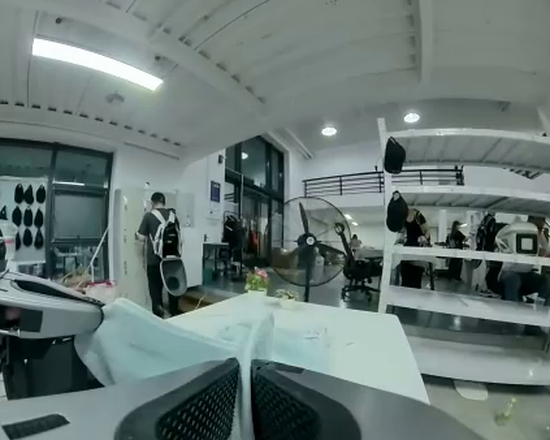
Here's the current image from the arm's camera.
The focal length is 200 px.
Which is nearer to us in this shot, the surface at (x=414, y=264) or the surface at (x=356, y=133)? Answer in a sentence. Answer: Pretty sure it's the surface at (x=414, y=264).
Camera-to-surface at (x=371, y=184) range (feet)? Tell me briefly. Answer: About 22.6 feet.
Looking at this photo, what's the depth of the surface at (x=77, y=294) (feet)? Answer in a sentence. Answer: The depth is 0.4 feet.
